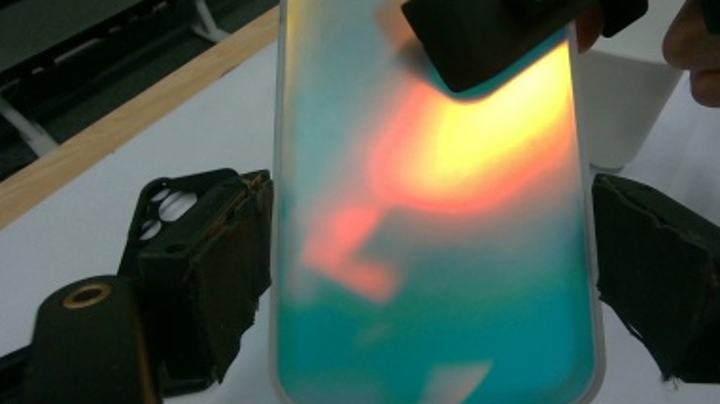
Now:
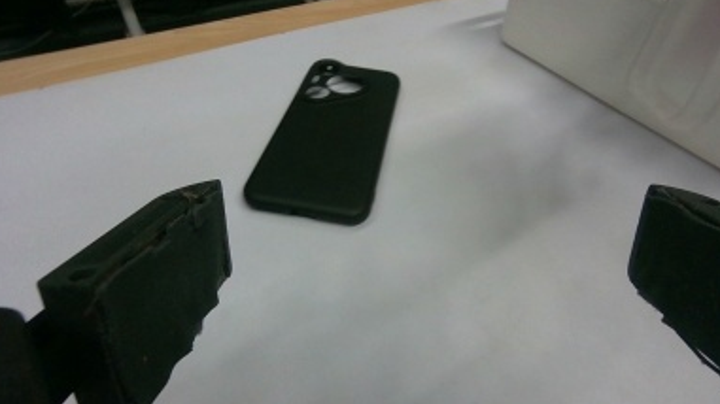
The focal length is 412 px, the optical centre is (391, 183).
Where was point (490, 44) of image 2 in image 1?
hidden
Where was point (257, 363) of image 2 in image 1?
out of view
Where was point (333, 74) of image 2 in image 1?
[164, 197]
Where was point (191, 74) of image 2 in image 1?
[16, 250]
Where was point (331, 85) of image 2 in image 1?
[164, 213]
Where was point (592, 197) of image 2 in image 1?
hidden
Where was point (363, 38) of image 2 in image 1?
[199, 127]
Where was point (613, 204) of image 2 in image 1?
hidden
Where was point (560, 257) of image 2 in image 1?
hidden
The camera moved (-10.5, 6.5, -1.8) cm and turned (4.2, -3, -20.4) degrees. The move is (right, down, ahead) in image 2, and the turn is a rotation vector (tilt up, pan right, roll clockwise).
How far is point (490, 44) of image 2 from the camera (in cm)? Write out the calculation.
In image 1: hidden, so can't triangulate
Estimated depth ~ 42.2 cm
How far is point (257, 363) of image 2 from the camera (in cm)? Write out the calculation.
In image 1: out of view, so can't triangulate
Estimated depth ~ 18.4 cm
